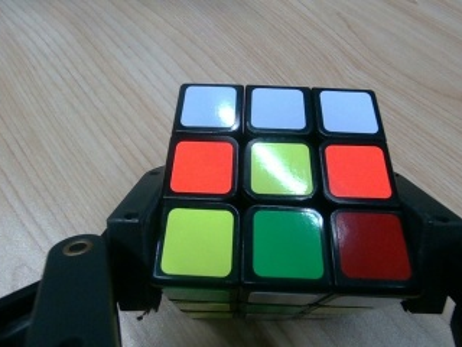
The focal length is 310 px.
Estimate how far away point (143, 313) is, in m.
0.109
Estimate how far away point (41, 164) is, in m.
0.139
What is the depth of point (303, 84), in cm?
17.2
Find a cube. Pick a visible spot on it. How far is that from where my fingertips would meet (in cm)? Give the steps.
Where the fingertips would meet: at (262, 197), depth ≈ 11.2 cm
Cube: at (286, 190), depth ≈ 6.6 cm
Ahead = object depth − fingertip depth = 6.6 − 11.2 = -4.6 cm
Right of the fingertips ≈ 0.1 cm
Down from the fingertips ≈ -0.5 cm
Distance = √(ahead² + right² + down²) = √((-4.6)² + 0.1² + (-0.5)²) = 4.6 cm
